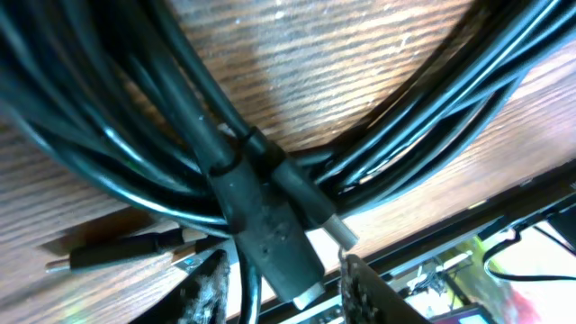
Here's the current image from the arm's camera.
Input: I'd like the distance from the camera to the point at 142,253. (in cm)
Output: Approximately 7.8 centimeters
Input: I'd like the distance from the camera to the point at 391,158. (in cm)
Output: Approximately 9.0 centimeters
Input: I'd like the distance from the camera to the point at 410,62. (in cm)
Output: Approximately 7.6 centimeters
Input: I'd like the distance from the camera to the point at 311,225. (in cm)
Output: Approximately 7.4 centimeters
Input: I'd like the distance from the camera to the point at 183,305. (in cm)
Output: Approximately 6.0 centimeters
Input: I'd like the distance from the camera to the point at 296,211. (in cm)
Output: Approximately 7.1 centimeters
